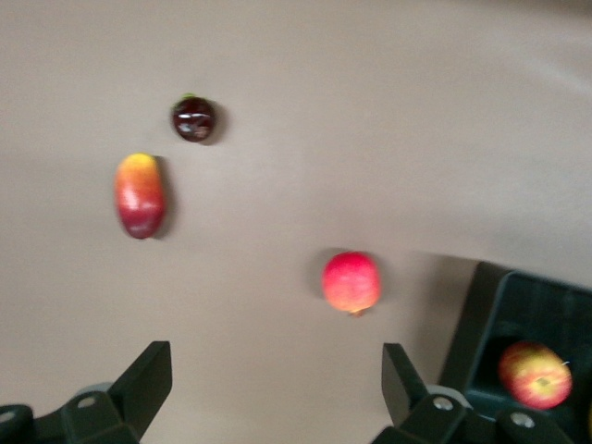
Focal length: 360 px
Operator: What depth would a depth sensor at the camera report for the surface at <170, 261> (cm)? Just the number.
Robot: 55.0
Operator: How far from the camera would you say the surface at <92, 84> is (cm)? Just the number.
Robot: 53.5
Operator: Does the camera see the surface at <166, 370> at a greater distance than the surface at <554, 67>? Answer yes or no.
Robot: no
